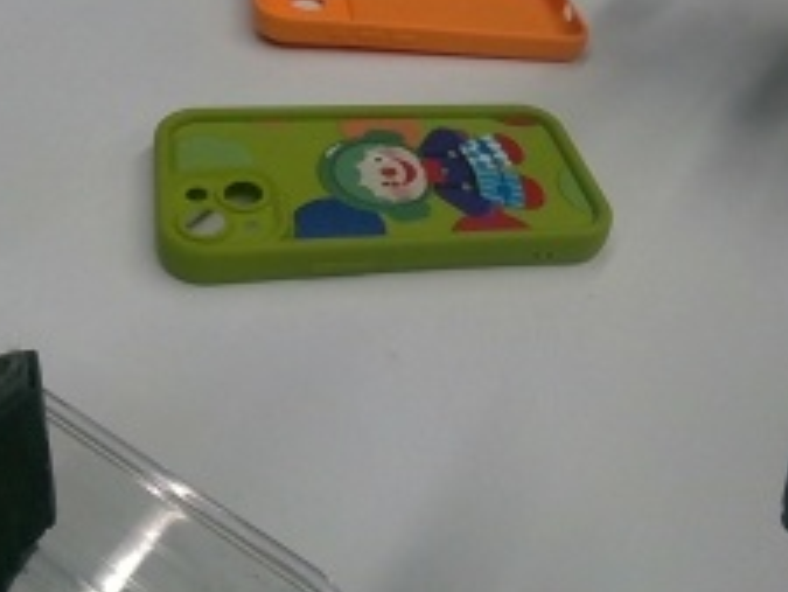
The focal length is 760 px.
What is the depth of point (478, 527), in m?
0.191
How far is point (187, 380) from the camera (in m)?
0.210
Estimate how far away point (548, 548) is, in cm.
19.0
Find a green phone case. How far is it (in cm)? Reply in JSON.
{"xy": [302, 190], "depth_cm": 25.1}
